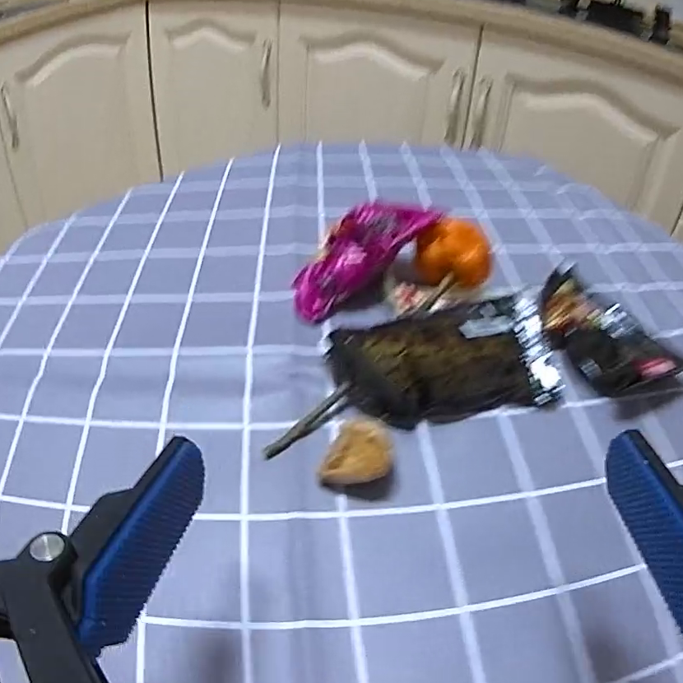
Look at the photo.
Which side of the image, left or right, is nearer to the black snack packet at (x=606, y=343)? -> right
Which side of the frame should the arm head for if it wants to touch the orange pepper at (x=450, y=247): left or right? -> right
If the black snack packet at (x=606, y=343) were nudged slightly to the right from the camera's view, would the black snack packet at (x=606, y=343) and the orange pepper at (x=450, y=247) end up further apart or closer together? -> further apart
